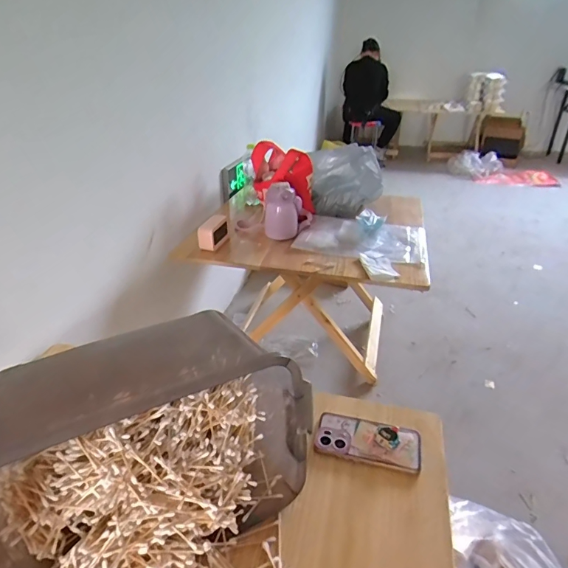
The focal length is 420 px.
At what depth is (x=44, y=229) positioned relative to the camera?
119.3 cm

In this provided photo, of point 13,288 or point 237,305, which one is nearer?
point 13,288

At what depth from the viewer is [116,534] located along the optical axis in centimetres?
47.4

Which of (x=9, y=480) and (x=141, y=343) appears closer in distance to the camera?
(x=9, y=480)

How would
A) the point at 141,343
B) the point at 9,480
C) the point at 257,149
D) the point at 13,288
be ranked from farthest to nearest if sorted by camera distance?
the point at 257,149, the point at 13,288, the point at 141,343, the point at 9,480

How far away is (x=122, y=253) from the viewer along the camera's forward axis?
132.1 centimetres

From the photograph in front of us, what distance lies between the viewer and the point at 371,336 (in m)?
1.724

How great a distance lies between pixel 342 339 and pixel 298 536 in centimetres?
99.8

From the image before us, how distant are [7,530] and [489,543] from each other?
1010mm

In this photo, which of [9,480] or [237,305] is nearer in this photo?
[9,480]

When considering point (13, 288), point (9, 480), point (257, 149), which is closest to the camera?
point (9, 480)

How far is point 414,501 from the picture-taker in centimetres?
59.2

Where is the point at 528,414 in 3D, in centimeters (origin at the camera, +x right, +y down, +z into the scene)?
(89.7, 47.7, 154.2)

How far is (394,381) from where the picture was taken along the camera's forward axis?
159.1 centimetres

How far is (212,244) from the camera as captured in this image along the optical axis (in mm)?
1303

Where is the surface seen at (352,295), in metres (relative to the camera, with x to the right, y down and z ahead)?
(0.336, 0.056, 2.045)

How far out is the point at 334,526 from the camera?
0.554m

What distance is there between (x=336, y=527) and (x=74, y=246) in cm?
105.6

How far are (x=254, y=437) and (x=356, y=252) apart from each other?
0.846 metres

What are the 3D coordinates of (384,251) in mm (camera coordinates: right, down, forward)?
(329, -107, 1374)

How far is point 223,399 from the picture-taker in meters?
0.593

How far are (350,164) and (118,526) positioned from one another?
1367mm

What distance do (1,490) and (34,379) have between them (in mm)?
121
